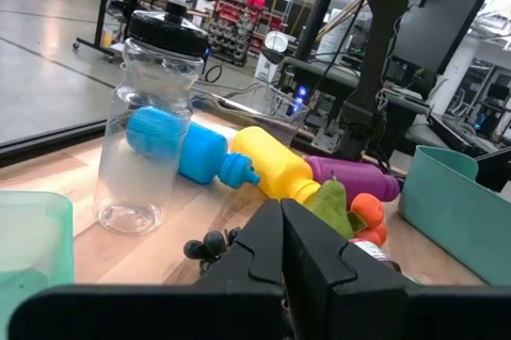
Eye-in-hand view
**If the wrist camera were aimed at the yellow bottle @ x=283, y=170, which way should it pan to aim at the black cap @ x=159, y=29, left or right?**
left

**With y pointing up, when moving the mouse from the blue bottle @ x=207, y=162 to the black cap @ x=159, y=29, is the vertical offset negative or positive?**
positive

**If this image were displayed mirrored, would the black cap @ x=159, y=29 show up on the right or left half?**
right

